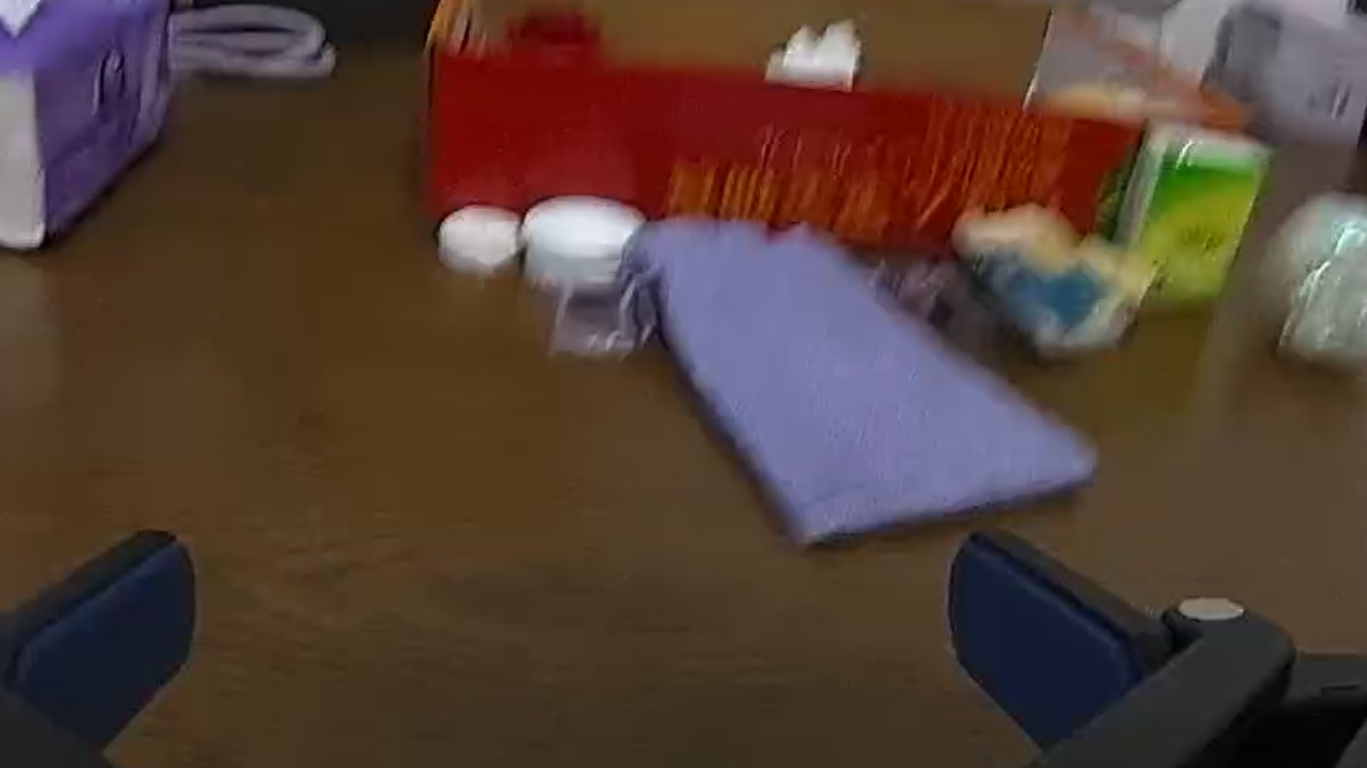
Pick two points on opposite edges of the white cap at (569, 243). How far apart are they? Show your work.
Actual size ≈ 3.4 cm
Edges: (524, 243), (628, 243)
Size in pixels = 628 - 524 = 104 px
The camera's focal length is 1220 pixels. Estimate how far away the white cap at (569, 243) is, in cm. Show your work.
Distance from the camera = focal length × actual size / size in pixels = 1220 × 3.4 / 104 = 39.9 cm
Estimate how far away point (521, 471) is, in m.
0.305
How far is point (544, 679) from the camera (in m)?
0.236
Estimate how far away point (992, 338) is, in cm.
38.9
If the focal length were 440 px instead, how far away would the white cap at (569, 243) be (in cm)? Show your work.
Distance from the camera = focal length × actual size / size in pixels = 440 × 3.4 / 104 = 14.4 cm
